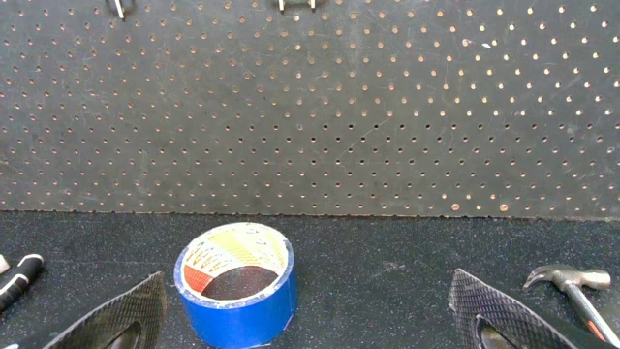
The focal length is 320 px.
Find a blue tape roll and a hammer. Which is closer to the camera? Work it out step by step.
Blue tape roll: pixel (242, 323), depth ≈ 21.9 cm
Hammer: pixel (567, 276), depth ≈ 26.0 cm
Comparison: 21.9 < 26.0
Answer: blue tape roll
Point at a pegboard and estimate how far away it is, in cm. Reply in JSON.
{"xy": [360, 107], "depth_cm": 31.8}
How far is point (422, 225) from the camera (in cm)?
34.7
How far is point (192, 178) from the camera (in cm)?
36.5
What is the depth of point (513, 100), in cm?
30.5
